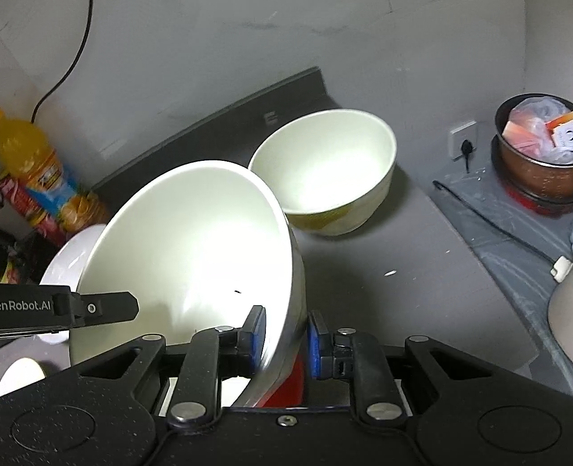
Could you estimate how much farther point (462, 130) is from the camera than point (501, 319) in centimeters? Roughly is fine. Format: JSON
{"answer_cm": 44}

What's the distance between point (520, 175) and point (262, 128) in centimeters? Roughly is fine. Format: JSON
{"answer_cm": 46}

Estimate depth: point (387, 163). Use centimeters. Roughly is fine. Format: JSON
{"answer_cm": 30}

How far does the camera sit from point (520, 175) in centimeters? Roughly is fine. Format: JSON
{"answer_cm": 48}

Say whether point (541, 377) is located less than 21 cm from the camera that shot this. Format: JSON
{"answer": false}

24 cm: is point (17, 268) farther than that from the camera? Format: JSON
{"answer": true}

